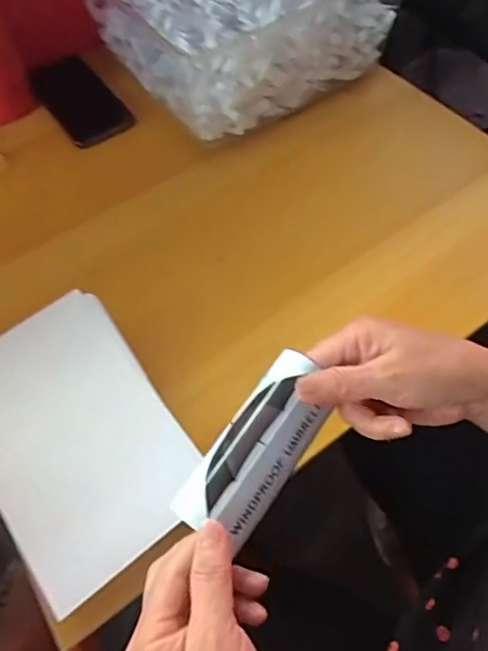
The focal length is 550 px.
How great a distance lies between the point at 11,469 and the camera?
1.309 ft

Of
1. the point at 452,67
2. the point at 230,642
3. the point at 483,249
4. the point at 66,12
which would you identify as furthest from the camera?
the point at 452,67

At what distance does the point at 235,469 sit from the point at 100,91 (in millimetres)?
508

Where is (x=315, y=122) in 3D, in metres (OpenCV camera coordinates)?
(0.083, -0.236, 0.615)

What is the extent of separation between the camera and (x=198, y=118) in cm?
56.2

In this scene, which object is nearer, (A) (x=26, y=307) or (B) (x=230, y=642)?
(B) (x=230, y=642)

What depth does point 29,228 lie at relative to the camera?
1.891 feet

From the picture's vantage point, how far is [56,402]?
1.395 ft

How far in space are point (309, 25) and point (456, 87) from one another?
76.7 centimetres

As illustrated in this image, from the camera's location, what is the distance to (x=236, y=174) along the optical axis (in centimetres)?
57.4

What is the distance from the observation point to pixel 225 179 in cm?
56.9

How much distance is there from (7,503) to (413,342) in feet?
0.96

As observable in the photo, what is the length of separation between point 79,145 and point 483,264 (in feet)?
1.48

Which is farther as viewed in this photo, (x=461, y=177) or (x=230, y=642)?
(x=461, y=177)

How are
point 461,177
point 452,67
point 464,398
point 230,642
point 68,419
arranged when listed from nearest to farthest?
point 230,642, point 464,398, point 68,419, point 461,177, point 452,67

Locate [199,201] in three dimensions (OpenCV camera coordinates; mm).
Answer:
(-46, -129, 555)

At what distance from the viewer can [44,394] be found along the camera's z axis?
16.77 inches

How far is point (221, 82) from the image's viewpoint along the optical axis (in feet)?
1.77

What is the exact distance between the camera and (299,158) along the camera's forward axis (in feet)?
1.99

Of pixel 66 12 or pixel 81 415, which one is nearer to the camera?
pixel 81 415

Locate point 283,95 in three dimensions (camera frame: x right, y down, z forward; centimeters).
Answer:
(4.4, -25.6, 58.8)

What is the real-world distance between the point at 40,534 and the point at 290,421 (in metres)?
0.19

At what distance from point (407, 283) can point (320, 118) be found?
22.8cm
